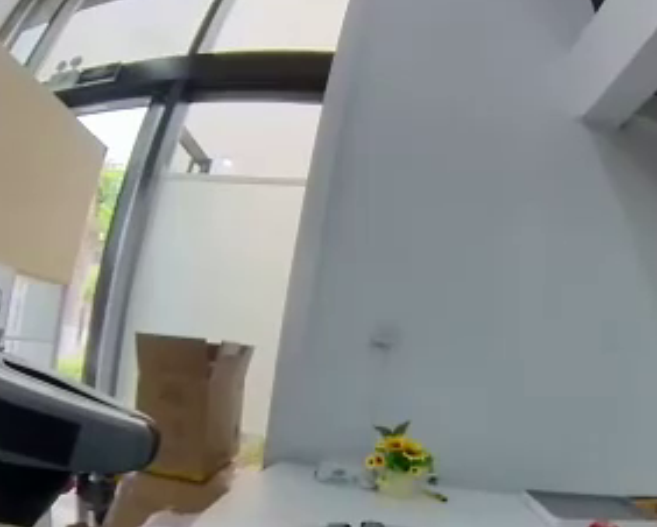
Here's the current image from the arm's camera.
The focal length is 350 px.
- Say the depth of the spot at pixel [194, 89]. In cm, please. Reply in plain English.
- In camera coordinates, the spot at pixel [194, 89] has a depth of 202.6 cm.
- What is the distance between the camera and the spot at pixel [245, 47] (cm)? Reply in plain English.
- The camera sees the spot at pixel [245, 47] at a depth of 205.9 cm.
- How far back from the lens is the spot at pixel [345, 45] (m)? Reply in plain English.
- The spot at pixel [345, 45] appears at a camera distance of 1.629 m.
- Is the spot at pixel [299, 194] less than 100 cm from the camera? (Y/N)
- N
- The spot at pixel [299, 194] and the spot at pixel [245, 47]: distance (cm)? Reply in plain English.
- Between the spot at pixel [299, 194] and the spot at pixel [245, 47], the distance is 110.3 cm.
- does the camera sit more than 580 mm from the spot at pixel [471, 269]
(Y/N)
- Y
